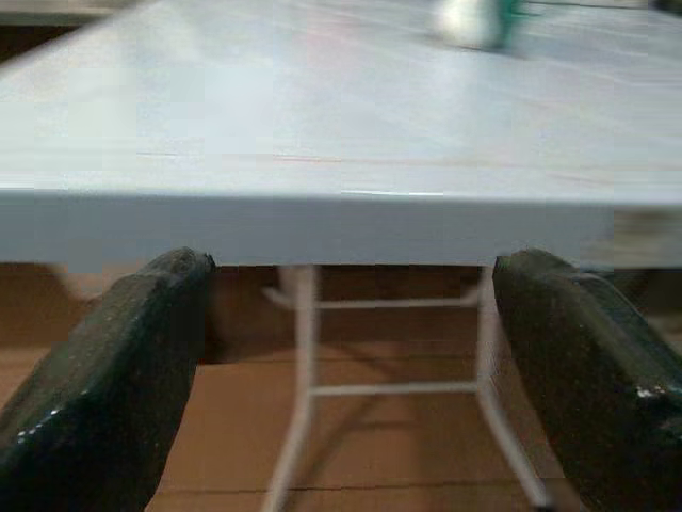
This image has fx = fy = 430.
Of pixel (357, 131) and pixel (171, 203), the more remote from the camera is pixel (357, 131).
The range from the camera to pixel (357, 438) is 0.877 m.
Pixel (171, 203) and pixel (496, 228) sit about 0.149 m from each other.
Pixel (301, 177) lies at roughly 0.208 m from the camera.
Along the camera's viewing axis, pixel (496, 228) is 0.206 m out.
